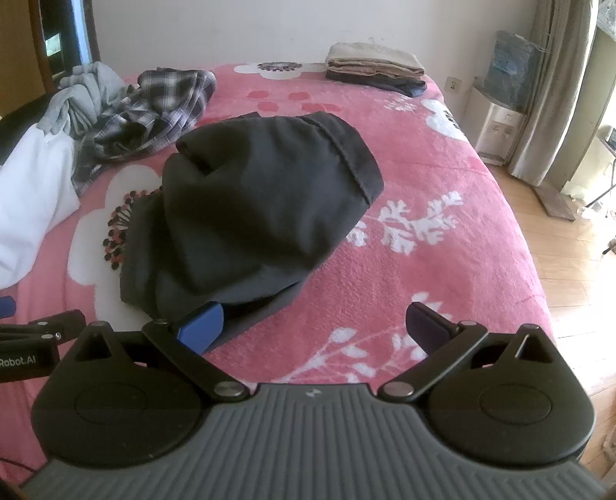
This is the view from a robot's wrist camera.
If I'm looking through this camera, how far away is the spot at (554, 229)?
around 104.7 cm

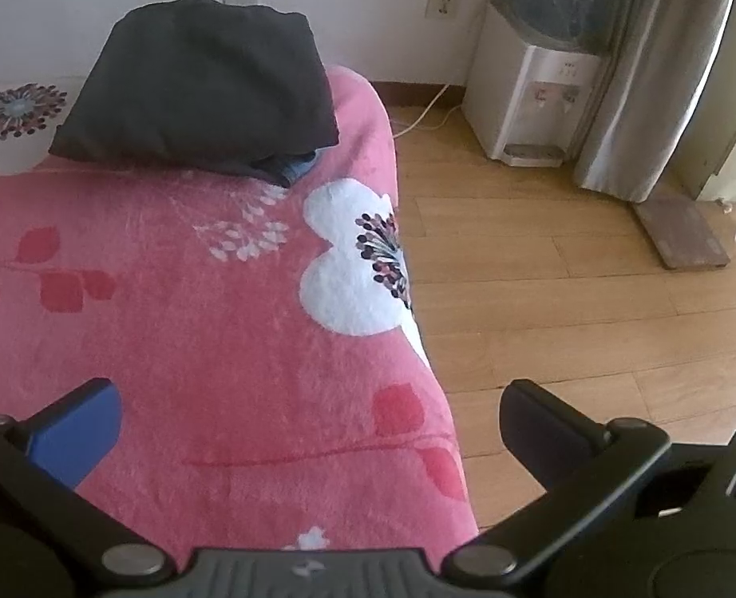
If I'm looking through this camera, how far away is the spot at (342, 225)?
around 56.0 cm

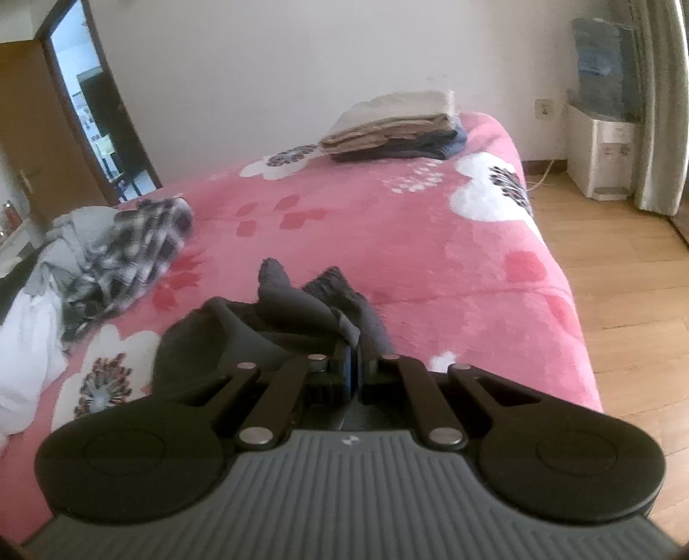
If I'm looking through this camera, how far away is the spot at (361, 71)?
around 115.9 cm

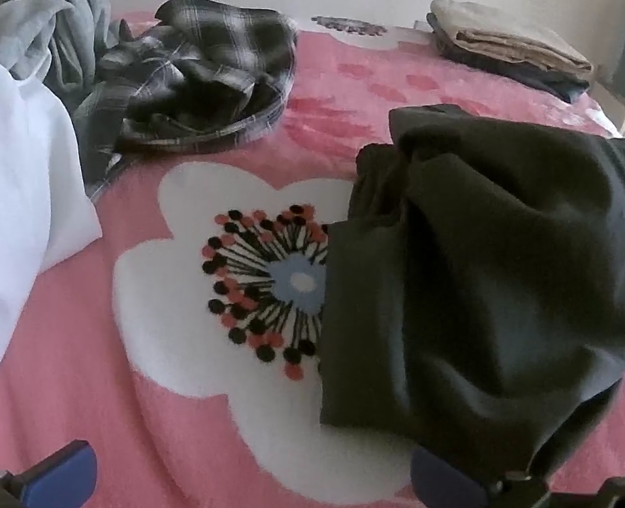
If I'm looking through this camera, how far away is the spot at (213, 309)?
around 26.7 cm

